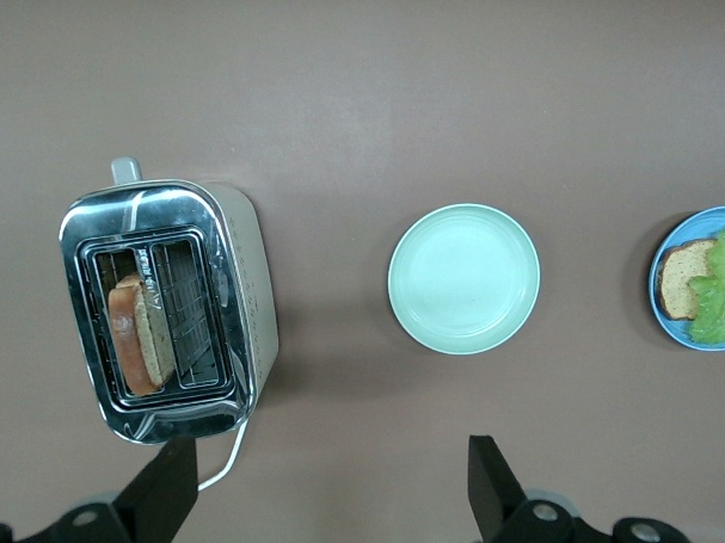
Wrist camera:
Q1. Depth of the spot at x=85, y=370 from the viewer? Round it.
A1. 62 cm.

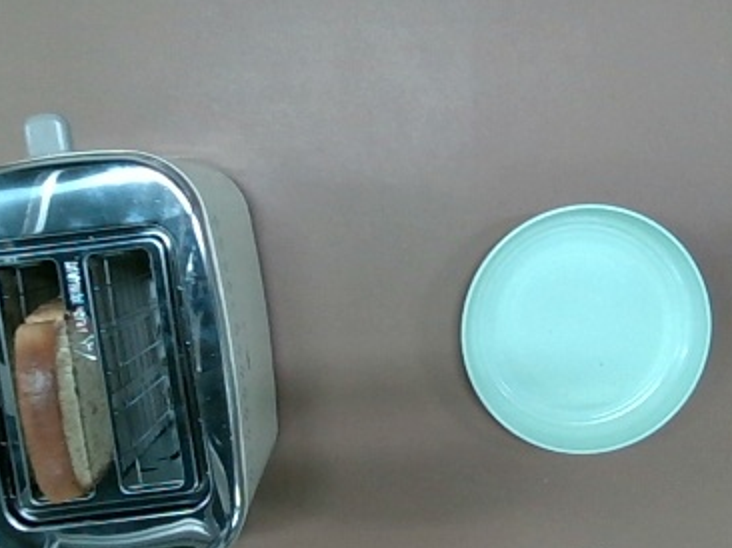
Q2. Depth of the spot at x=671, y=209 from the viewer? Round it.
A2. 61 cm.

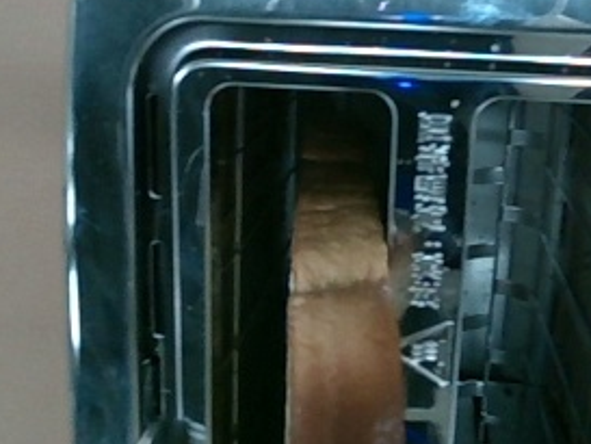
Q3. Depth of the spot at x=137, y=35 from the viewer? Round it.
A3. 16 cm.

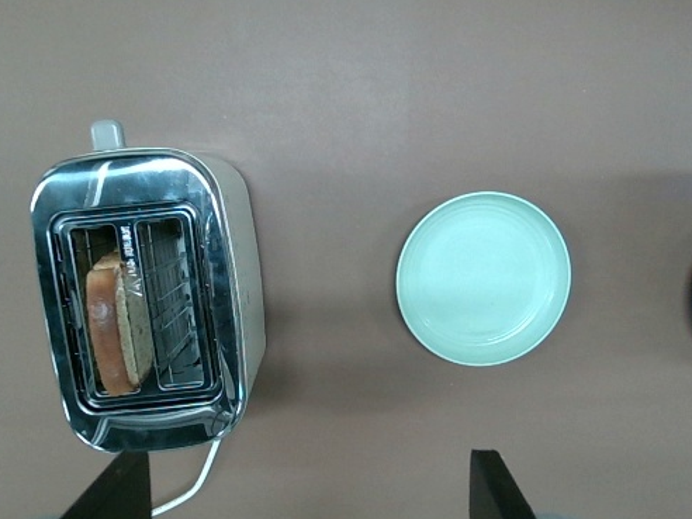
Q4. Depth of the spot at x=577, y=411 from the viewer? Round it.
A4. 66 cm.

